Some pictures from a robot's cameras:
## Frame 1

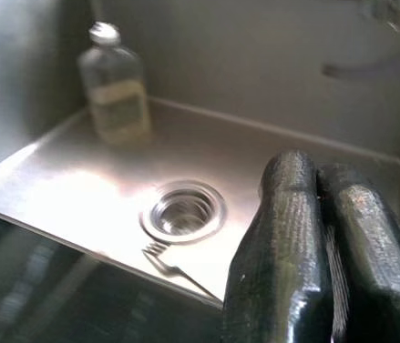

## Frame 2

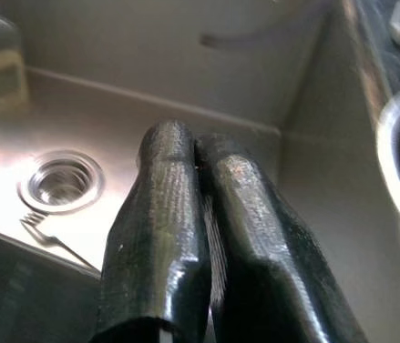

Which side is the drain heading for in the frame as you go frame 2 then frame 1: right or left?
right
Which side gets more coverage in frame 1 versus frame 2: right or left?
left
